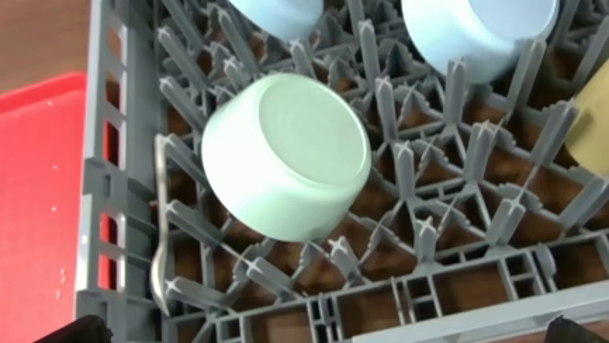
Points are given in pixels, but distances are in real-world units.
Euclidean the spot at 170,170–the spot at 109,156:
54 mm
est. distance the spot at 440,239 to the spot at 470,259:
25 mm
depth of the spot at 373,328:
327 mm
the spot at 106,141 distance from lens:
389 mm
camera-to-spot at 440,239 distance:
338 mm
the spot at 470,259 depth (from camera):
327 mm
